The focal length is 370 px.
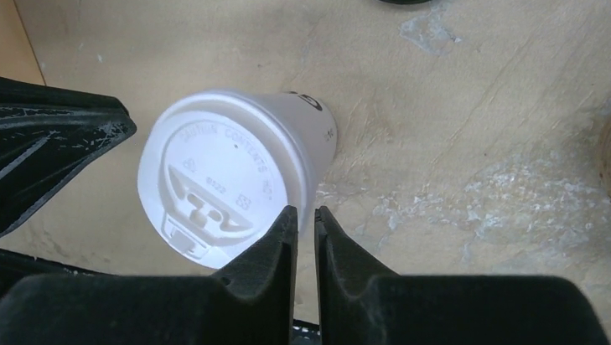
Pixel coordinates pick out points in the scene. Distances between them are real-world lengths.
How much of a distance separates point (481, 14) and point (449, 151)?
3.34 inches

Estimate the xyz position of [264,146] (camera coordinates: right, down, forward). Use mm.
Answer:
(-17, -11, 151)

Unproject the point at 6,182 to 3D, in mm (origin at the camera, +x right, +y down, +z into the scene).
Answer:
(-126, 4, 153)

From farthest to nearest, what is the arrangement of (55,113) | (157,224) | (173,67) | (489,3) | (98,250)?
(98,250) → (173,67) → (489,3) → (157,224) → (55,113)

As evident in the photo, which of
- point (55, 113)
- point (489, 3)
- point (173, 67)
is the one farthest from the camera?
point (173, 67)

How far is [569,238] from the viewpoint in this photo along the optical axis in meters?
0.235

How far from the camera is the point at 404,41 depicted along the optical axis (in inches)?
9.11

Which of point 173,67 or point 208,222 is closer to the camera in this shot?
point 208,222

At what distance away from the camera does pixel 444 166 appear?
247 mm

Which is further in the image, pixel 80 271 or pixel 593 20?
pixel 80 271

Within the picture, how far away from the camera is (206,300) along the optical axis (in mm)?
33

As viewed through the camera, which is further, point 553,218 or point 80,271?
point 80,271

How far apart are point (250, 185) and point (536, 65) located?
18.2 cm

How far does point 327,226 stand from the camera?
0.116 m

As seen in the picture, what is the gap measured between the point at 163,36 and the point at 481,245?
288mm

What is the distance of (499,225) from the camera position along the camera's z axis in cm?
24.7

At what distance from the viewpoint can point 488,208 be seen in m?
0.246

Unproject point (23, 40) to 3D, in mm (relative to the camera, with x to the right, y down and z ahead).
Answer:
(-256, -120, 331)

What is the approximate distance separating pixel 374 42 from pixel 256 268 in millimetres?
196

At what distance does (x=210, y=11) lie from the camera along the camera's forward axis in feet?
0.880

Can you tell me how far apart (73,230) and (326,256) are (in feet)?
1.346

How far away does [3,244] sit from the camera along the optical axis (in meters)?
0.458

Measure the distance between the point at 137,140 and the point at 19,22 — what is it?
0.150 m
